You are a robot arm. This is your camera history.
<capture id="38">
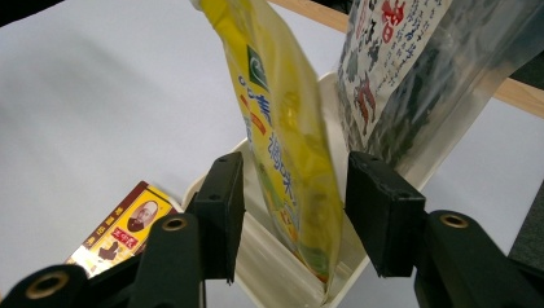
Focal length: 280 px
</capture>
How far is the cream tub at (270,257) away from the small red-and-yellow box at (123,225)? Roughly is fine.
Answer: 14cm
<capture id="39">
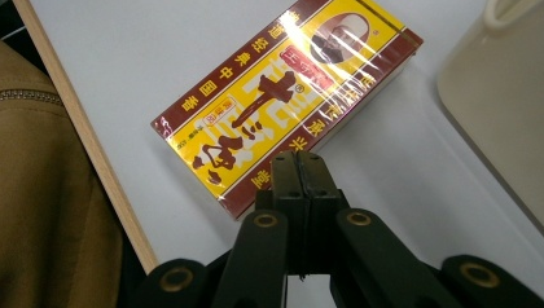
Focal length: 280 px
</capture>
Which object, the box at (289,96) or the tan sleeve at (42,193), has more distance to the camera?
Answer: The tan sleeve
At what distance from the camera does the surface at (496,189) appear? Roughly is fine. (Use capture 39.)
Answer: 14cm
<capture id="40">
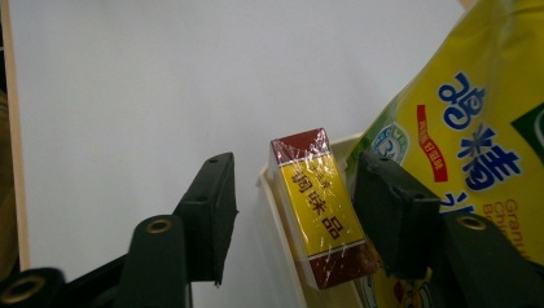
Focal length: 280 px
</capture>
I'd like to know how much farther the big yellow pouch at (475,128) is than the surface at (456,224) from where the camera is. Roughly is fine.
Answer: 4cm
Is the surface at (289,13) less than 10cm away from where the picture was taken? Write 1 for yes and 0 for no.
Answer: 0
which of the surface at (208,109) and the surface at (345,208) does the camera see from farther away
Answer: The surface at (208,109)
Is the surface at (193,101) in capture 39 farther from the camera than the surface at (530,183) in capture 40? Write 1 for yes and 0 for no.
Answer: 1
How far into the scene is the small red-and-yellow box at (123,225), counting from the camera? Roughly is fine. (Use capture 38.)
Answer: 25cm
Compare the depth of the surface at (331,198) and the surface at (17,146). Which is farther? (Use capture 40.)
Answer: The surface at (17,146)
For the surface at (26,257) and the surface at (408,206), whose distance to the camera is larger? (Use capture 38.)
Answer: The surface at (26,257)
